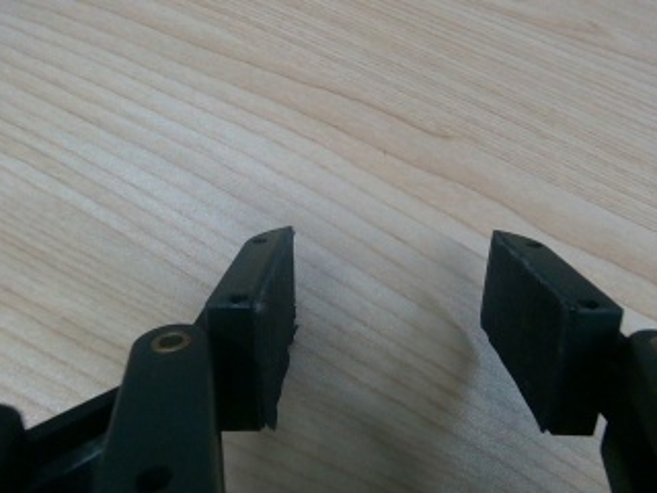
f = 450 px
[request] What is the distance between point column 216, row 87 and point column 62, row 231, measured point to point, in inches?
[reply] 2.5 inches
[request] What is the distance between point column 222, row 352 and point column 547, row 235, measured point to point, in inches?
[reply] 4.0 inches
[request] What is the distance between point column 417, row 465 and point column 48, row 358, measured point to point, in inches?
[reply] 3.3 inches
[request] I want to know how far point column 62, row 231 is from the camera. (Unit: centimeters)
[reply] 11.3 centimeters
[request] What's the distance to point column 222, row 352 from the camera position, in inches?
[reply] 2.6 inches
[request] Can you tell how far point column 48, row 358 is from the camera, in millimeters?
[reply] 99 millimeters
